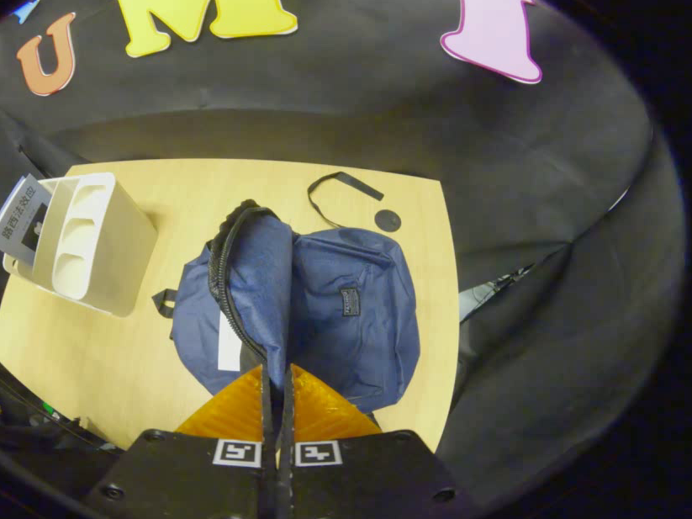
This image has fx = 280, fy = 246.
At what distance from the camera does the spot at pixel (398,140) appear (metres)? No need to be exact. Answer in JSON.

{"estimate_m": 0.48}

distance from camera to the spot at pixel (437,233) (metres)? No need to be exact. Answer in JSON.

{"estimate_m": 0.54}

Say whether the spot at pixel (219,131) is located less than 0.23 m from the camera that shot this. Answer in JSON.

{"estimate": false}

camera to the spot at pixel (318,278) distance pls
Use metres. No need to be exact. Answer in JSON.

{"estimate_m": 0.42}

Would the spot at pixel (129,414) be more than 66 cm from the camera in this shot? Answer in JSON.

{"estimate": false}

